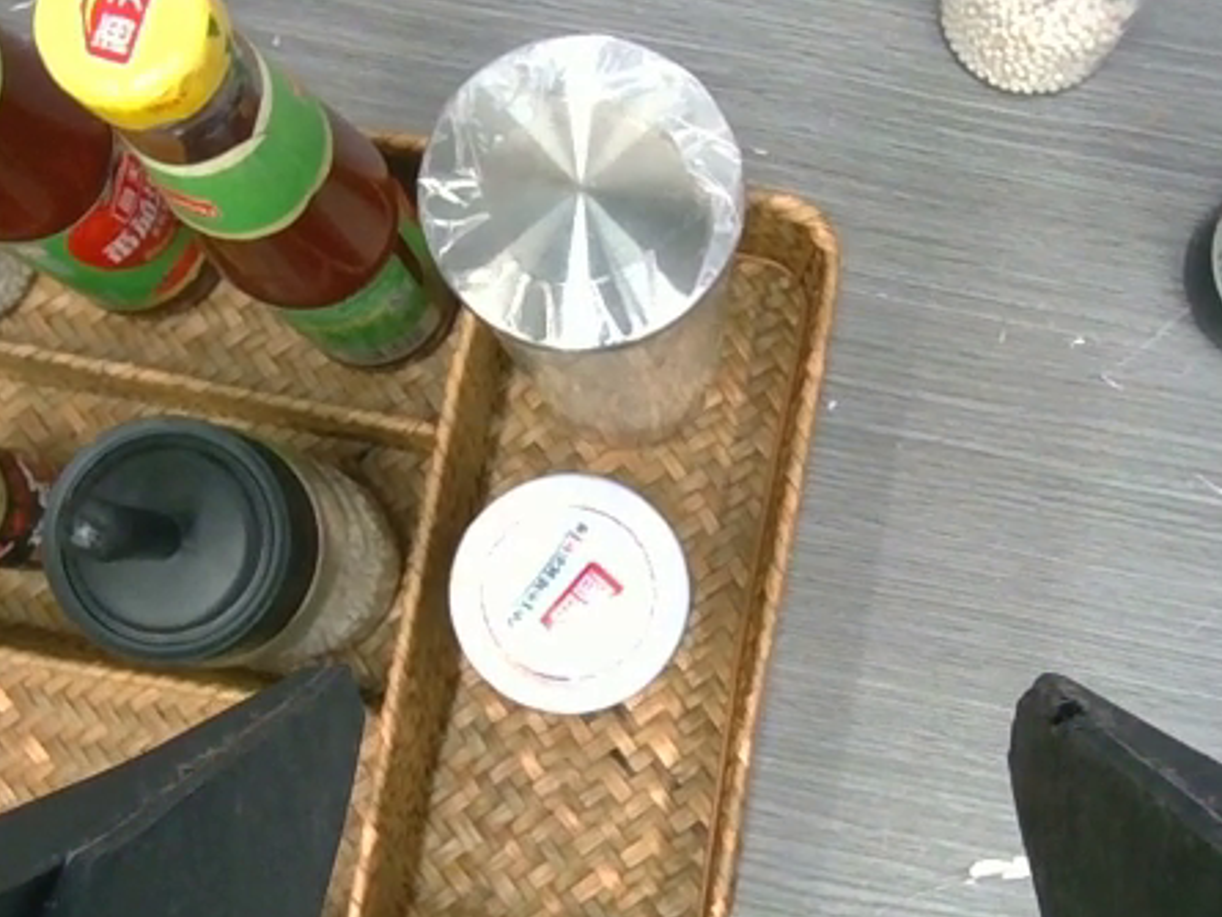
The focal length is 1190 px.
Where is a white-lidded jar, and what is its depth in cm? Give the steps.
Location: (569, 564)
Endpoints: (516, 487), (623, 701)
Span in pixels = sqrt((623 - 516)^2 + (701 - 487)^2) = 239 px
Real span: about 6.1 cm
Distance = focal length * real span / span in pixels = 1190 * 6.1 / 239 = 30.4 cm
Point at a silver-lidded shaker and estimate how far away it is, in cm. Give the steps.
Location: (586, 163)
Endpoints: (486, 324), (729, 127)
Span in pixels = sqrt((729 - 486)^2 + (324 - 127)^2) = 313 px
Real span: about 6.6 cm
Distance = focal length * real span / span in pixels = 1190 * 6.6 / 313 = 25.1 cm
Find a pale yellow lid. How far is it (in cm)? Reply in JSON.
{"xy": [124, 15], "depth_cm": 21.4}
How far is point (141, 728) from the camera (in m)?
0.395
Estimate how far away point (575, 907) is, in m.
0.392
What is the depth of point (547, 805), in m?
0.394
